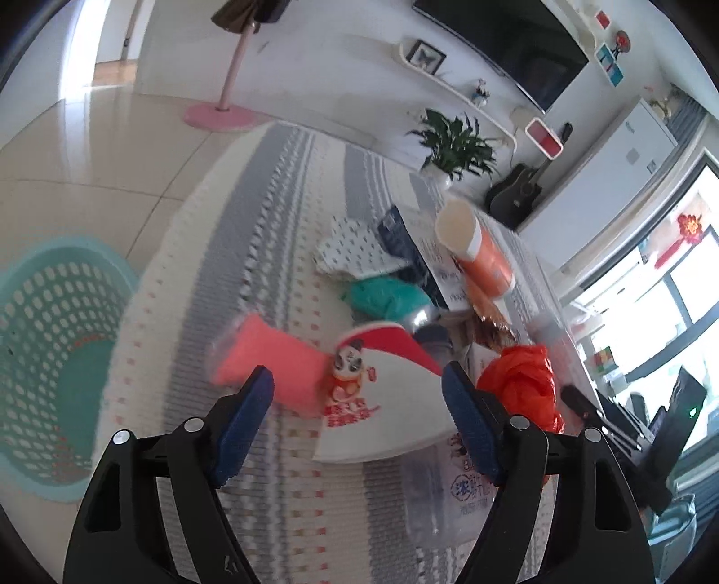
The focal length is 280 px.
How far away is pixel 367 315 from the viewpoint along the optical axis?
0.223 meters

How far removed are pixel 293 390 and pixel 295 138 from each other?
340 mm

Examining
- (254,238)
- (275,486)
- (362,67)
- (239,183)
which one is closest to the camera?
(275,486)

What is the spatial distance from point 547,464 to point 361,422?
0.100 metres

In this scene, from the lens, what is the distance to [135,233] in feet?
1.782

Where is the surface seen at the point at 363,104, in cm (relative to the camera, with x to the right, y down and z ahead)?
(2.6, -107.8, 127.8)

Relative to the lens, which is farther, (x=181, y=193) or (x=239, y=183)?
(x=181, y=193)

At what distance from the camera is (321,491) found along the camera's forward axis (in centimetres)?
13.0

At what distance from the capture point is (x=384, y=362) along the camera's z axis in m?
0.153

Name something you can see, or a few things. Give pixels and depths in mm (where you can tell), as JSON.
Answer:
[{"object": "striped tablecloth", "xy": [269, 216], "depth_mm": 235}, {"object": "dotted wrapper", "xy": [350, 247], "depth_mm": 241}, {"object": "teal mesh basket", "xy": [49, 360]}, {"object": "clear plastic bottle", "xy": [445, 490]}, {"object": "teal wad", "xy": [386, 297], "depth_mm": 210}, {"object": "pink packet", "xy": [264, 355], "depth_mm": 147}]

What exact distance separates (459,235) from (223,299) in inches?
8.64

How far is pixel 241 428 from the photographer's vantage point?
0.077m

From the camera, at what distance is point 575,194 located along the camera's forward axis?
1462mm

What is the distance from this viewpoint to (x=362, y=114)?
1332 millimetres

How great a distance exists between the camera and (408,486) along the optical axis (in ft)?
0.504

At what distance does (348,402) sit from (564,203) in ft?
7.239

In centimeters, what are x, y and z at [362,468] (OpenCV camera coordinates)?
(0.2, 10.8, 15.0)

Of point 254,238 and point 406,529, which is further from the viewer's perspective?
point 254,238
